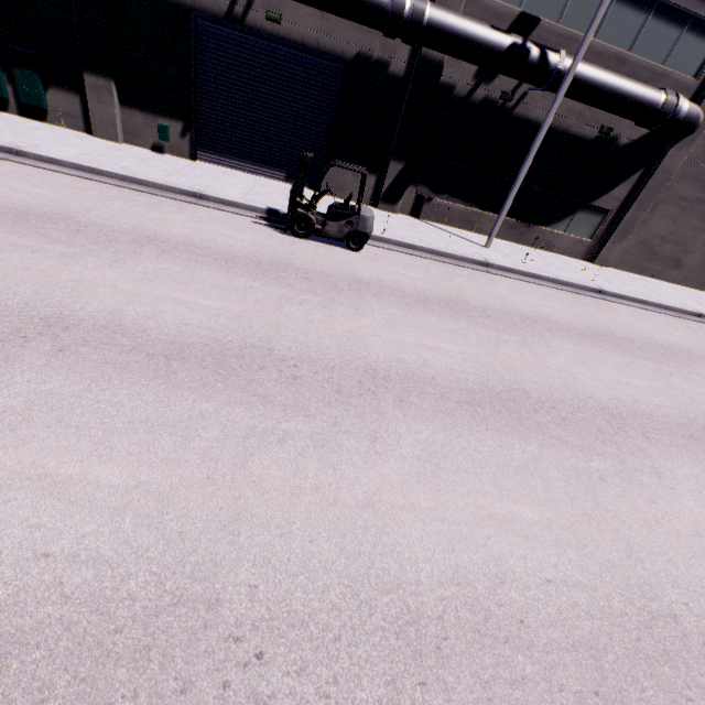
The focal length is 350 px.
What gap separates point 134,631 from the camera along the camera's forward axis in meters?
2.78

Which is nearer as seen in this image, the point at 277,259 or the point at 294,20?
the point at 277,259

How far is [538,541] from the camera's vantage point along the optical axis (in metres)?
4.34

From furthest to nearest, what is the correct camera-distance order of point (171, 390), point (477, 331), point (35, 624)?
point (477, 331)
point (171, 390)
point (35, 624)

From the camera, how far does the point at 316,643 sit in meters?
3.00

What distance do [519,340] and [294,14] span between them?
41.7ft

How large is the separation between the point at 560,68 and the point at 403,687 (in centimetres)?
1616

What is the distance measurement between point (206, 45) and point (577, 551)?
1703 centimetres

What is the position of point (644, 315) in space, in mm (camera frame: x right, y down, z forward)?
(11091, -1399, 13367)

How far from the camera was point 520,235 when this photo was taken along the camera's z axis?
645 inches

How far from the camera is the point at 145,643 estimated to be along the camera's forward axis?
274 cm

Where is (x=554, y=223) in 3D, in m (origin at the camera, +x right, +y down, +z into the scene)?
(9.33, -5.97, 16.27)

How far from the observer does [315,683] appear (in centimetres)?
280

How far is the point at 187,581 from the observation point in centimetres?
313

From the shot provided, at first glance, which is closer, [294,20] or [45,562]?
[45,562]

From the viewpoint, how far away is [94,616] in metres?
2.79

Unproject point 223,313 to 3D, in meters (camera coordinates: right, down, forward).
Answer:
(-2.41, -0.73, 6.56)

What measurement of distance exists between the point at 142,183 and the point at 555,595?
1351cm

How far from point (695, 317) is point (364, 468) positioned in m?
17.7

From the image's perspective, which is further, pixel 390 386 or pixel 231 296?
pixel 231 296

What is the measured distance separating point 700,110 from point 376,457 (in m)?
17.9

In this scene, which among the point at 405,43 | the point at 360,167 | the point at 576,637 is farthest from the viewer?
the point at 405,43

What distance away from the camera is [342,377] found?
19.5 feet
